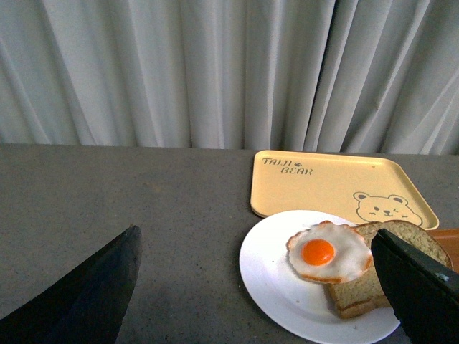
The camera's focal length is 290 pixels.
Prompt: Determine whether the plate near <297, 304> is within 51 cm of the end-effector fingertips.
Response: Yep.

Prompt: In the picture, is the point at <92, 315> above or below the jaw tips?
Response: In the picture, the point at <92, 315> is below the jaw tips.

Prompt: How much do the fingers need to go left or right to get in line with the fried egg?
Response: Estimate: 11.7 cm right.

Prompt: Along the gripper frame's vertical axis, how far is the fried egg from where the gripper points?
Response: Move 19.4 cm down.

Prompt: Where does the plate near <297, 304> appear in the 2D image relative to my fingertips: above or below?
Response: The plate near <297, 304> appears below the fingertips in the 2D image.

